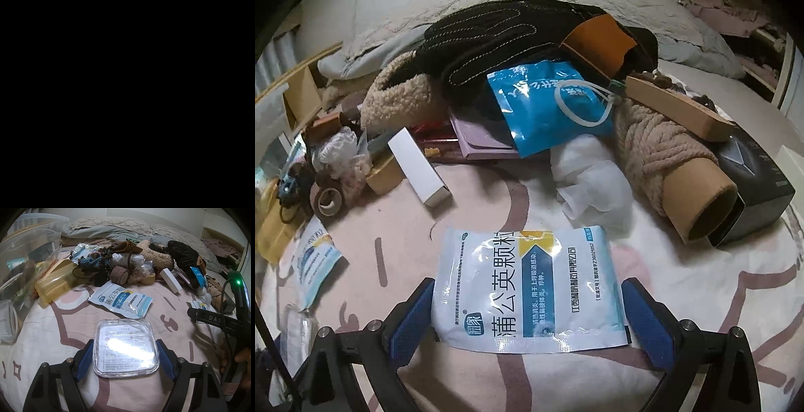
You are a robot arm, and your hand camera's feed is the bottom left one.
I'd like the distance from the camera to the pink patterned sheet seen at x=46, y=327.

4.6 inches

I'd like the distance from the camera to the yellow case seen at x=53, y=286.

5.9 inches

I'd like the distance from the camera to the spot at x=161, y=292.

7.9 inches

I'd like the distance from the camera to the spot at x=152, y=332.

4.8 inches

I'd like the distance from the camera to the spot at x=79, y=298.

6.4 inches

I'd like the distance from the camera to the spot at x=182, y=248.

7.7 inches

